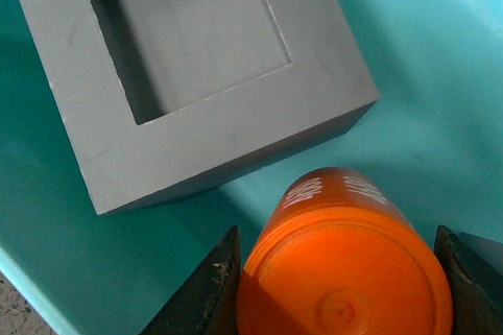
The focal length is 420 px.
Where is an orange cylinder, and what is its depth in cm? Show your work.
Position in the image: (344, 303)
Endpoints: (241, 280), (446, 280)
Size in the image = 446 − 241 = 205 px
Physical size ≈ 4.1 cm
Depth = focal length × physical size ÷ size in the image = 420 × 4.1 ÷ 205 = 8.4 cm
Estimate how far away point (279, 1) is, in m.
0.126
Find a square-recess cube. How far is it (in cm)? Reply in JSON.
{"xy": [198, 48], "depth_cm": 13.8}
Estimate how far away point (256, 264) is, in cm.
8.5
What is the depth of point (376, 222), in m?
0.082
